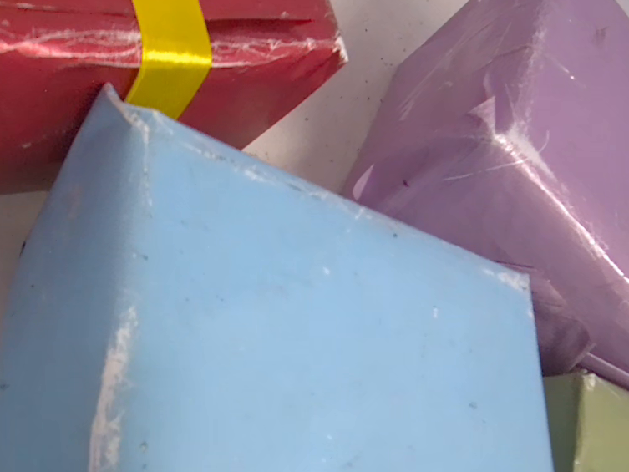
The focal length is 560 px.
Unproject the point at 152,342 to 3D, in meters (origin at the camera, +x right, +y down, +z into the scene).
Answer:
(-0.028, 0.018, 0.097)

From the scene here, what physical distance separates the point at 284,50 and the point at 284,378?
8.2 centimetres

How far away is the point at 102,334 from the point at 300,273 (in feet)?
0.16

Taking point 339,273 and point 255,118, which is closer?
point 339,273

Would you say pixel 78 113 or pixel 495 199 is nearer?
pixel 78 113

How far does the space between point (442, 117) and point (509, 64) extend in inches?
1.14

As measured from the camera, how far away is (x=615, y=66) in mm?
279

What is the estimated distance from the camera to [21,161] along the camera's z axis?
0.13 metres

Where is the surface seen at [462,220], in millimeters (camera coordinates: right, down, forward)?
(47, -4, 230)

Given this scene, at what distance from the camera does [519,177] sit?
0.21 metres

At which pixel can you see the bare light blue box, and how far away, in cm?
[258,412], 10.8 cm

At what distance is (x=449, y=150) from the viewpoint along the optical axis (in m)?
0.22

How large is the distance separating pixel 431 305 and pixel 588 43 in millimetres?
156

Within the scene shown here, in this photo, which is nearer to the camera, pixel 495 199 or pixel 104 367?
pixel 104 367

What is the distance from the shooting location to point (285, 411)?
113 mm

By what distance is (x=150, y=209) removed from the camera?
105mm

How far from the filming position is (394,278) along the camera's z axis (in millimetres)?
149

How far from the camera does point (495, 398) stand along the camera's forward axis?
0.525 feet
